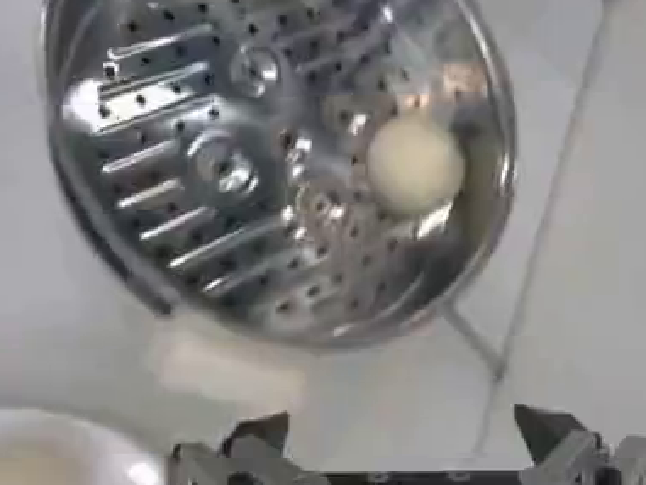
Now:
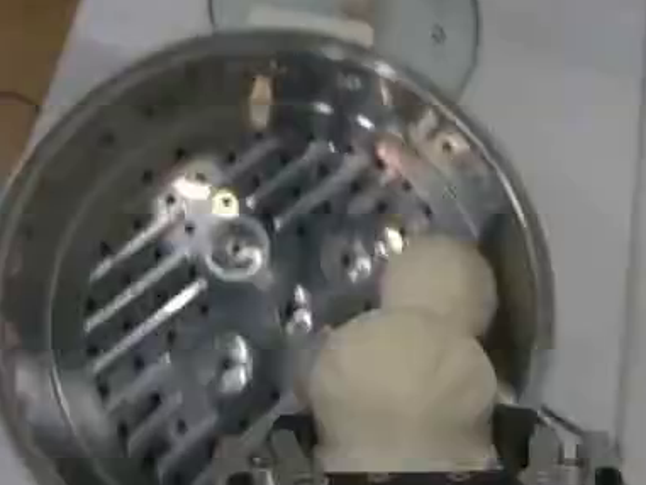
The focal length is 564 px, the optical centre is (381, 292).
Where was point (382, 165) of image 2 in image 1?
[389, 51]
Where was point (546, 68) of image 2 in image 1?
[512, 44]
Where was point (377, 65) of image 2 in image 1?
out of view
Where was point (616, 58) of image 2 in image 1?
[565, 57]
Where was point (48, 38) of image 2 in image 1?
out of view
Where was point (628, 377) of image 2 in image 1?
[520, 312]
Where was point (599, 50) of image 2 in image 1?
[554, 46]
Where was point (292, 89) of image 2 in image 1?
out of view
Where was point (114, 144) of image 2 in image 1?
out of view
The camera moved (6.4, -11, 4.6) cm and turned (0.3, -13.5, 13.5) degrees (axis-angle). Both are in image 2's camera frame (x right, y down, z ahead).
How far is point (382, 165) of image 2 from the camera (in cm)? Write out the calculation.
Same point in image 1: (389, 51)
Lens distortion: small
Corrected for the turn = (389, 51) rotated by (-0.3, 13.5, -13.5) degrees = (465, 39)
Parallax in y = 39 − 165 = -126 px
Pixels from centre = 39 − 292 = -253 px
Depth = (focal length × move down − pixels from centre × move ahead) / parallax = (564 × (-11) − (-253) × 4.6) / (-126) = (-6204 − (-1163.8)) / (-126) = -5040.2 / (-126) = 40.0 cm
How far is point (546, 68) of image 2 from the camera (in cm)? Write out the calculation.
Same point in image 1: (512, 44)
Lens distortion: small
Corrected for the turn = (512, 44) rotated by (-0.3, 13.5, -13.5) degrees = (592, -12)
Parallax in y = -12 − 68 = -80 px
Pixels from centre = -12 − 292 = -304 px
Depth = (focal length × move down − pixels from centre × move ahead) / parallax = (564 × (-11) − (-304) × 4.6) / (-80) = (-6204 − (-1398.4)) / (-80) = -4805.6 / (-80) = 60.1 cm
